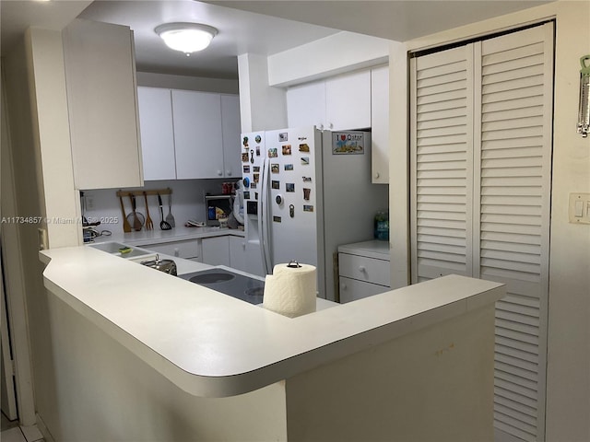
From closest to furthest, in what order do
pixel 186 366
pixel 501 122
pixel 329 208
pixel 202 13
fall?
pixel 186 366 < pixel 501 122 < pixel 202 13 < pixel 329 208

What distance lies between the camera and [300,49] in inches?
144

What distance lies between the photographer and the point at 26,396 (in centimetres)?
268

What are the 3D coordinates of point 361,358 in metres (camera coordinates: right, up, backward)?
(0.14, -0.29, -1.01)

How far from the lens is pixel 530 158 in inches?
77.5

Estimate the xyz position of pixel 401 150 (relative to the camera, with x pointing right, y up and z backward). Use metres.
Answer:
(0.54, 0.36, -2.45)

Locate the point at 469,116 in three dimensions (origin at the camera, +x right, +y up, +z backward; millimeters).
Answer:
(781, 468, -2156)

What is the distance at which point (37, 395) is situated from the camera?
8.68 ft

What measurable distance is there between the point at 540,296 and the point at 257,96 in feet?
8.84

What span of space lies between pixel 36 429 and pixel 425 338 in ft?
8.04

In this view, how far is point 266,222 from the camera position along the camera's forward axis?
3.68 metres

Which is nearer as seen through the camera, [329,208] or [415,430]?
[415,430]

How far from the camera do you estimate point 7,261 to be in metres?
2.60

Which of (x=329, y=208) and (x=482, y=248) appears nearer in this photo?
(x=482, y=248)

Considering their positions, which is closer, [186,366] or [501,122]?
[186,366]

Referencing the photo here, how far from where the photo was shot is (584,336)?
6.00 ft

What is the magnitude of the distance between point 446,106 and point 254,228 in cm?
213

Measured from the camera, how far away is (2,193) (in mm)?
2562

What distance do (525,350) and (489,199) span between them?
0.67m

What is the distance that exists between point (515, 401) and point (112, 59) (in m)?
2.35

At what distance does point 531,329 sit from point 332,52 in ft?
7.48

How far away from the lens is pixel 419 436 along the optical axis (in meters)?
1.14

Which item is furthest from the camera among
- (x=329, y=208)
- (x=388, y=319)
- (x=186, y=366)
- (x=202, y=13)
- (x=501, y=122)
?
(x=329, y=208)
